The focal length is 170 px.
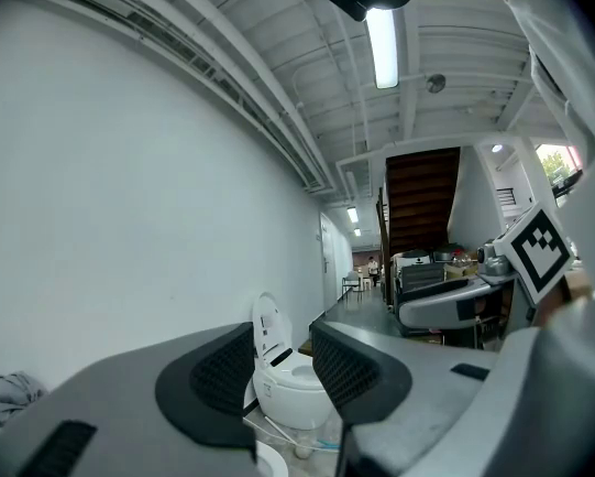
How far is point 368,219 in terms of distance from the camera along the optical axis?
4.469 m

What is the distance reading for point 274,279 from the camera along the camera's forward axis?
1.604 metres

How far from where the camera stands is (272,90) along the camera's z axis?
1.054 metres

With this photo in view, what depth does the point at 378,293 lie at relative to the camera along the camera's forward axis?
435.4cm

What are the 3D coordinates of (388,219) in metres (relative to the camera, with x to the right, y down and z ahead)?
(1.828, -0.376, 3.142)

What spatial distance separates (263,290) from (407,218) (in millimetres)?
3135

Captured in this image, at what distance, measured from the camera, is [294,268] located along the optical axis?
6.730 feet

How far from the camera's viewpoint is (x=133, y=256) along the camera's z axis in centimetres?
54.4

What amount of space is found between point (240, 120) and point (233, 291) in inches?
62.72

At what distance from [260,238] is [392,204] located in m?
2.591

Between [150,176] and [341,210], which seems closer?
[150,176]

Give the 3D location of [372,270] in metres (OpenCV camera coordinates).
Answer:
(2.174, 0.914, 4.612)

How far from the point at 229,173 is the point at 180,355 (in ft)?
4.508

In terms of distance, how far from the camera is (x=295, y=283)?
202.8 cm

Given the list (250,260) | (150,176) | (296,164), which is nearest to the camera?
(150,176)

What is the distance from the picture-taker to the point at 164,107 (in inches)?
27.08

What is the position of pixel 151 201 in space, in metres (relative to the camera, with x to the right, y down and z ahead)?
(-0.725, -0.194, 0.646)

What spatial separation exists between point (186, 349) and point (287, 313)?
6.091ft

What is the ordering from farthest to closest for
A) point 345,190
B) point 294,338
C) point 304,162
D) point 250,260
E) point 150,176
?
point 345,190 > point 304,162 > point 294,338 > point 250,260 > point 150,176

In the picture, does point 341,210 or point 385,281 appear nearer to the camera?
point 385,281

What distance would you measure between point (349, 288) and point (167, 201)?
4.878 metres

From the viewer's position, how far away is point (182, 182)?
821mm

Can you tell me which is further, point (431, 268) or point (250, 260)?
point (431, 268)
